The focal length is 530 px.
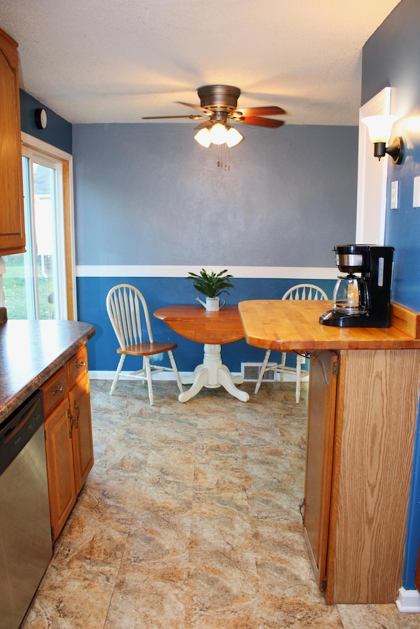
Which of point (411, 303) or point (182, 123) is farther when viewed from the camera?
point (182, 123)

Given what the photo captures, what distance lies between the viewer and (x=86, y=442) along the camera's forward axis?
2654mm

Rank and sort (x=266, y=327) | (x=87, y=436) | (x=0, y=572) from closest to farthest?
(x=0, y=572) < (x=266, y=327) < (x=87, y=436)

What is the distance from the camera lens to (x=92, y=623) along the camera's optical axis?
70.6 inches

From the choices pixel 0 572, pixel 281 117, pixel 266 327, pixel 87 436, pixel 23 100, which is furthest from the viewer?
pixel 281 117

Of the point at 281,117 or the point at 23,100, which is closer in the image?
the point at 23,100

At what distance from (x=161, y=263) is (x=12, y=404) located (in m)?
2.95

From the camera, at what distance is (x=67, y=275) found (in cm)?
438

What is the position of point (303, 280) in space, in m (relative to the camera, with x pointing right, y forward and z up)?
(0.78, 4.45, 0.29)

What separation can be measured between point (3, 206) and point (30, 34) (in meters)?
0.79

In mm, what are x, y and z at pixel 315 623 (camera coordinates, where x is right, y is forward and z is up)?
(355, 1801, -1043)

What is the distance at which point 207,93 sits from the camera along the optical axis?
324 centimetres

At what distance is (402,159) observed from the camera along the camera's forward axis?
202 cm

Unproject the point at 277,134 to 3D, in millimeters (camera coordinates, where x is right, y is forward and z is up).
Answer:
(545, 4285, 1446)

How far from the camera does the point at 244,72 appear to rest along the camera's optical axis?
291 cm

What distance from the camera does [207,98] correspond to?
3273 millimetres

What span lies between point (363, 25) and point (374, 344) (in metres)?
1.42

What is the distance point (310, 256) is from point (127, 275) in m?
1.53

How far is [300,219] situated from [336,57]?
1786mm

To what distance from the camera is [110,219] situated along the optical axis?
4.41 meters

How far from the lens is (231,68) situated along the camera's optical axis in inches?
112

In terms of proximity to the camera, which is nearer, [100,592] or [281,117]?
[100,592]

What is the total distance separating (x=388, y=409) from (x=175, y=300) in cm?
287
